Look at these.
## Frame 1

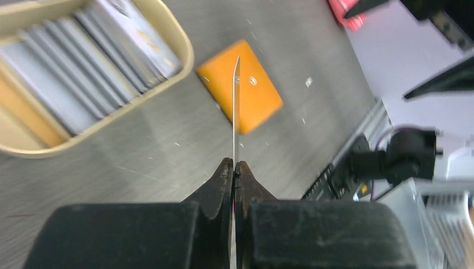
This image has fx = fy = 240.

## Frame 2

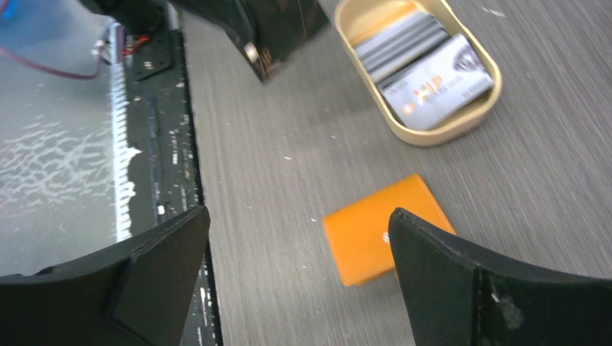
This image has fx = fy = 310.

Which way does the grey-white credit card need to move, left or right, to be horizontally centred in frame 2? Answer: Left
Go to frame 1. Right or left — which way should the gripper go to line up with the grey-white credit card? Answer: Left
